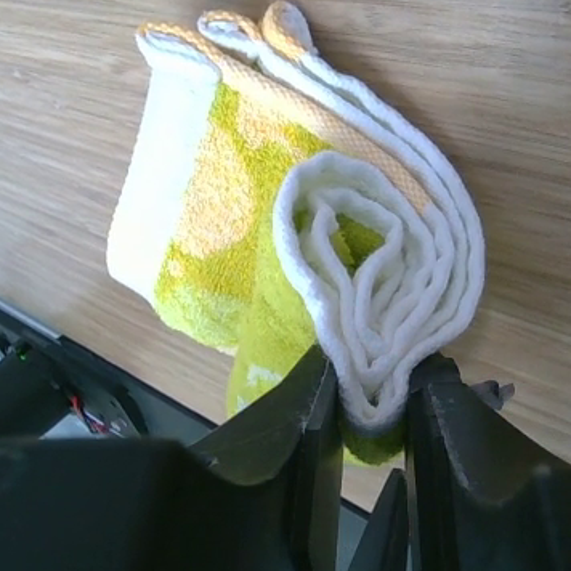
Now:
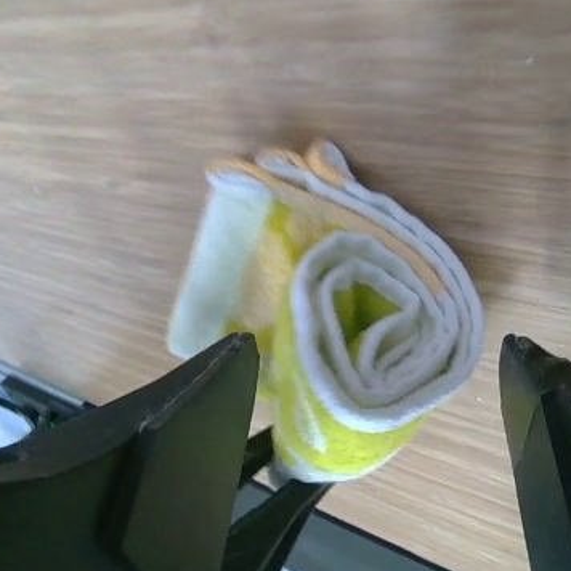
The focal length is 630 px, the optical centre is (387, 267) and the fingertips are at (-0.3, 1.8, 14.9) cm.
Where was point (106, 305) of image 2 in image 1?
[94, 227]
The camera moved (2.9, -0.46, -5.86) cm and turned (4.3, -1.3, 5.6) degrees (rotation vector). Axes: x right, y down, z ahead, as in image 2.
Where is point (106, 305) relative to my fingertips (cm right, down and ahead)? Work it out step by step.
Match in image 1: (94, 227)
Lens distortion: small
Without the rotation = (94, 227) rotated by (-4.3, 1.3, -5.6) degrees = (111, 302)
Disparity in x = 111 - 106 = 5 px, too small to triangulate
Estimated depth ≈ 33.9 cm
Right of the camera = (x - centre x) * depth / focal length = (106 - 387) * 33.9 / 630 = -15.1 cm
Down from the camera = (y - centre y) * depth / focal length = (305 - 267) * 33.9 / 630 = 2.0 cm
Offset = (right, down, depth) - fingertips = (-15.1, 2.0, 33.9) - (-0.3, 1.8, 14.9) = (-14.8, 0.2, 19.0) cm
Between the fingers? no
